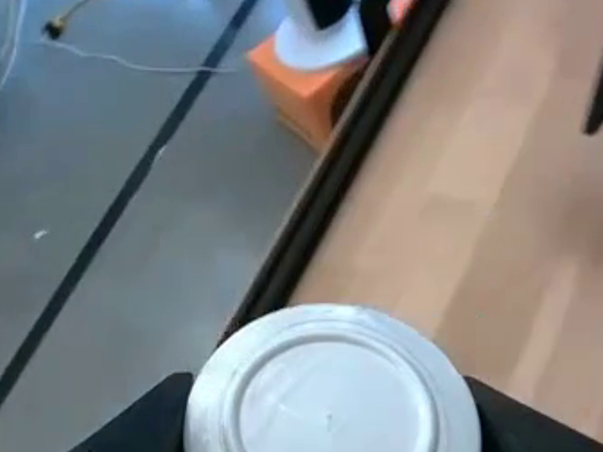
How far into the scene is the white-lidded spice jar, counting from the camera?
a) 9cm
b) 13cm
a
